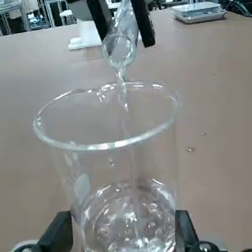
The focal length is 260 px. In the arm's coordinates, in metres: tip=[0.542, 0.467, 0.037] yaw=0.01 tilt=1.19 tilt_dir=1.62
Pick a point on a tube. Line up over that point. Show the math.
Tube: at (120, 38)
Where the gripper would land: (131, 245)
Gap right in the picture: about 0.007 m (as if seen from straight overhead; perspective puts the point's pixel left of the landing spot)
Gap up in the picture: about 0.076 m
Picture right, in the arm's axes = (cos(yaw), sin(yaw)) = (cos(0.01), sin(0.01)) = (1.000, 0.010)
Picture up, in the arm's axes = (-sin(yaw), cos(yaw)) = (-0.010, 1.000)
Move = gap right * picture right + gap up * picture up = 0.007 * (1.000, 0.010) + 0.076 * (-0.010, 1.000) = (0.006, 0.076) m
Goal = tip + move = (0.542, 0.467) + (0.006, 0.076) = (0.548, 0.543) m
Length of the move = sqrt(0.006^2 + 0.076^2) = 0.076 m
Lined up to begin with (within 0.02 m)? 0.076 >= 0.02, so no
